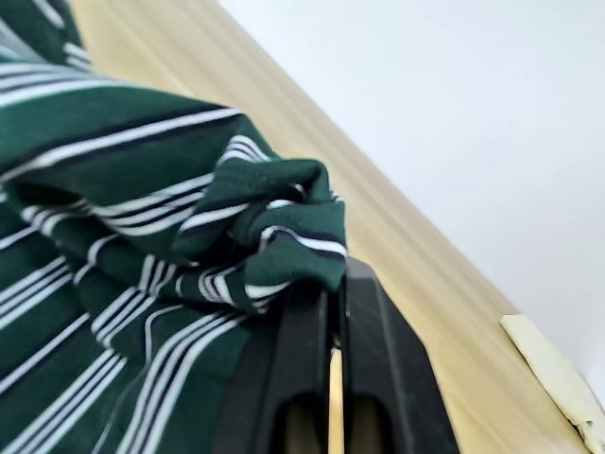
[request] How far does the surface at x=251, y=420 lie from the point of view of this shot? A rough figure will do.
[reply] Somewhere near 0.05 m.
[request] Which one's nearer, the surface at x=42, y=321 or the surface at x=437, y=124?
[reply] The surface at x=42, y=321 is nearer.
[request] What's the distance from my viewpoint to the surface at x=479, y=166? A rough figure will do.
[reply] It's roughly 0.56 m from the lens.
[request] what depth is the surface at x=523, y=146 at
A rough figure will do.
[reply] 0.52 m from the camera.
